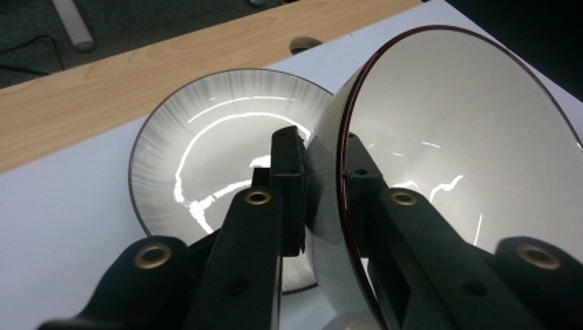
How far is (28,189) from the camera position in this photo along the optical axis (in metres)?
0.205

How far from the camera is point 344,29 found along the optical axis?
394 millimetres

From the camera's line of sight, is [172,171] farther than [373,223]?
Yes

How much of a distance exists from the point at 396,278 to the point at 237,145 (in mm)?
201

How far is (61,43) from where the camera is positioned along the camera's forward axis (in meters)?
1.115

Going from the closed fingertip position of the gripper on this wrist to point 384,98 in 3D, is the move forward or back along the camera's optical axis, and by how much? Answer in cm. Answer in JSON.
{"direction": "forward", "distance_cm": 2.9}

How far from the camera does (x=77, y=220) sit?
0.201 metres

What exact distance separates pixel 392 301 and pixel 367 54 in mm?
332

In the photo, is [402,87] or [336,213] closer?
[336,213]

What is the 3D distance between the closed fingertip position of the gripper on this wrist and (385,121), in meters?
0.060

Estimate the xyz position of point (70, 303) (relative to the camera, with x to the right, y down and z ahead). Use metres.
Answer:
(-0.132, 0.083, 0.177)

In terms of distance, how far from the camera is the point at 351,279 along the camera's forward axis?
0.076 meters

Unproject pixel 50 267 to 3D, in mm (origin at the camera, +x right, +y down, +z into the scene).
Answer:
(-151, 64, 185)

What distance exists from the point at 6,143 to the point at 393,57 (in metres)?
0.297

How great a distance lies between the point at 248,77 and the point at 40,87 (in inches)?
7.54

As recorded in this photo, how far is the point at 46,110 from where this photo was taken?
258 mm

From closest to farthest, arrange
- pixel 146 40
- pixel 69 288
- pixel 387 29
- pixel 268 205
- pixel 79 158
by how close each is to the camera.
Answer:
pixel 268 205 → pixel 69 288 → pixel 79 158 → pixel 387 29 → pixel 146 40

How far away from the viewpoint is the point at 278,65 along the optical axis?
1.017 feet

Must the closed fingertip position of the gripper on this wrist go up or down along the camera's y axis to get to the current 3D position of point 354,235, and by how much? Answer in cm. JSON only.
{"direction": "down", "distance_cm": 2.3}

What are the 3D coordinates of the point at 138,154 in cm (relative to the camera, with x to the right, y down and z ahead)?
(-10.4, -0.7, 20.1)

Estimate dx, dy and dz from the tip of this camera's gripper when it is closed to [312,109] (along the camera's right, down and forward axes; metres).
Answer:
(0.014, -0.044, 0.154)

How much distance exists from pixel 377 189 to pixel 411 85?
0.075m

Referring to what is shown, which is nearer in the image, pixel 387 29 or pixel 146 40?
pixel 387 29

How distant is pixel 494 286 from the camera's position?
0.160 ft

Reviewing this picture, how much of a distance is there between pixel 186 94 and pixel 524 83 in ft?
0.703

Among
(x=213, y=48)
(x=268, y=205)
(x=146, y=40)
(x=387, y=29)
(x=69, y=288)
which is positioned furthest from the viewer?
(x=146, y=40)

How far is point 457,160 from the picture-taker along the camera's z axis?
0.157 m
